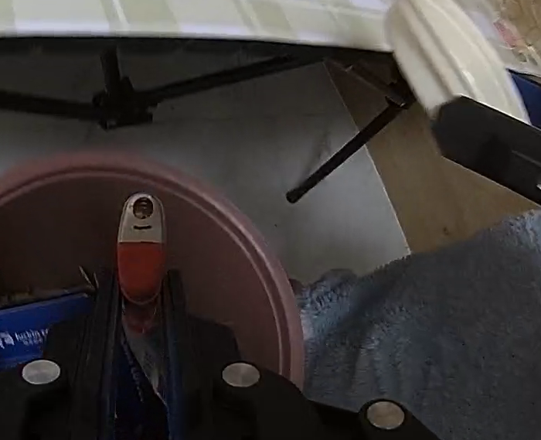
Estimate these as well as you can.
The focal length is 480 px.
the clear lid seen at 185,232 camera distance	not found
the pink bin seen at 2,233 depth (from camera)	29.1cm
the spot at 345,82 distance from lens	104.8cm
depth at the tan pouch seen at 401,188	tan pouch not visible
